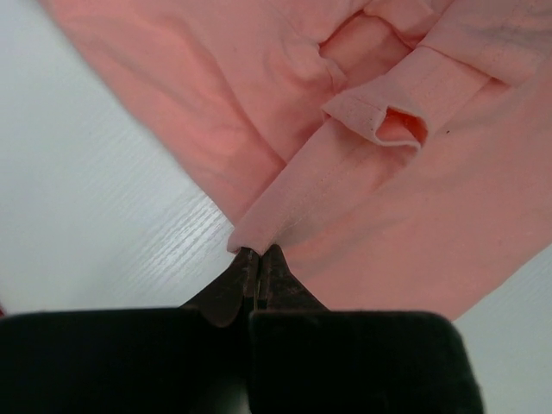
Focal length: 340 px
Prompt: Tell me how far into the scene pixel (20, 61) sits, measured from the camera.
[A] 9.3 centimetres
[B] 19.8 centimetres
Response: B

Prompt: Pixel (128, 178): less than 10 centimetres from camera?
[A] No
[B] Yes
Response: A

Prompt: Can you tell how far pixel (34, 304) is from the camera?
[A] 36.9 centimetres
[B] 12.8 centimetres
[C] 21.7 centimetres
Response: C

